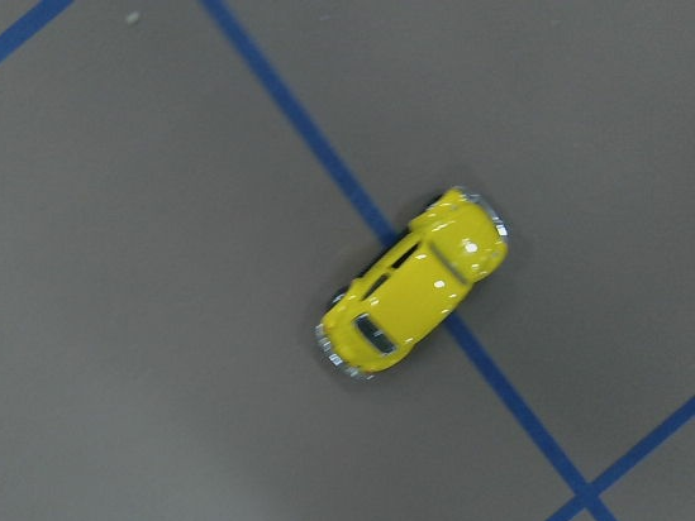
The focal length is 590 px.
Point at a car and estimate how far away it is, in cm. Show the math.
Location: (451, 247)
Endpoints: (382, 254), (444, 317)
Size in the image = sqrt((444 - 382)^2 + (317 - 254)^2) = 88 px
Physical size: about 4.6 cm
Distance = focal length * physical size / size in the image = 590 * 4.6 / 88 = 30.8 cm
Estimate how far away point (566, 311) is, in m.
0.342
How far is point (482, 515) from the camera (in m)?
0.353
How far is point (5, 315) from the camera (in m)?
0.310
